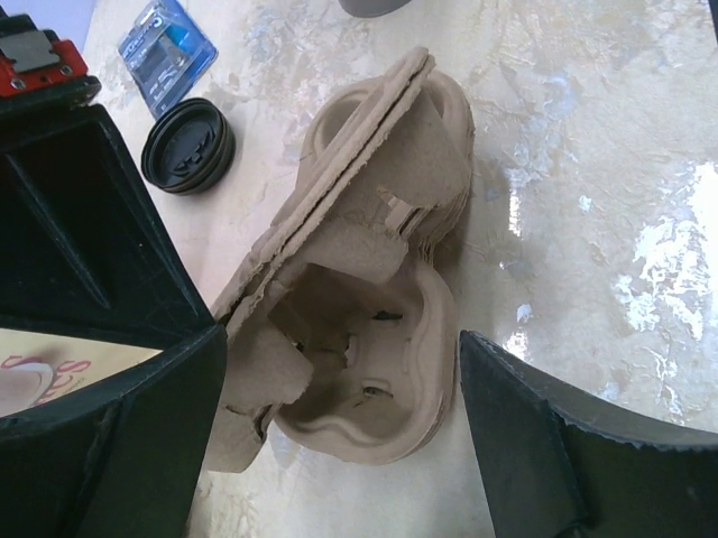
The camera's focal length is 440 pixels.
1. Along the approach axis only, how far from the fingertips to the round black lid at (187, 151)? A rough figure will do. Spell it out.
Twenty-eight centimetres
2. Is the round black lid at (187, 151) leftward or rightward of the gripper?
Left
